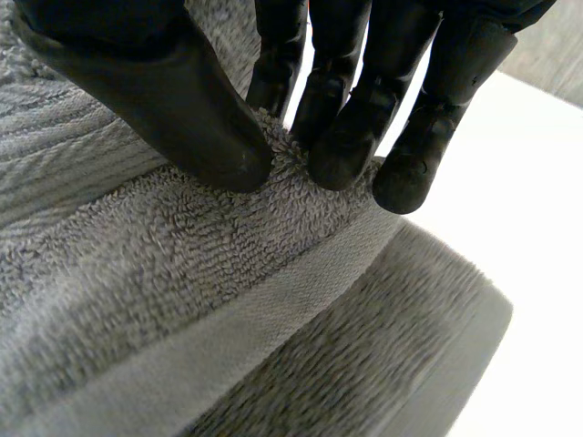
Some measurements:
Estimate the true distance between the point at (518, 233) and the point at (516, 191). (in inches) No need to be exact.
=> 2
How far into the scene is the point at (521, 264), counting from the camera? (in inches) No need to be exact.
=> 12
How far from the point at (498, 102) is the point at (521, 264)? (in inches) No need to be exact.
=> 11
